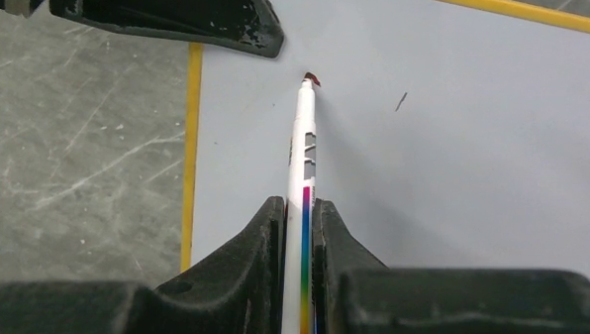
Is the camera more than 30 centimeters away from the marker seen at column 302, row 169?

No

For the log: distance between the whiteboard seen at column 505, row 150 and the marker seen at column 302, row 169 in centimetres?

14.4 centimeters

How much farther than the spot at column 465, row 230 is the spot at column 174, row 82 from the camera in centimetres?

13.4 centimeters

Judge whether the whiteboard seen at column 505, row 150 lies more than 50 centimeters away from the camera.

No

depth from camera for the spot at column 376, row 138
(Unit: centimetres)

23.1 centimeters

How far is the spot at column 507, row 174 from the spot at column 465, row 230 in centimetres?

4.8 centimeters

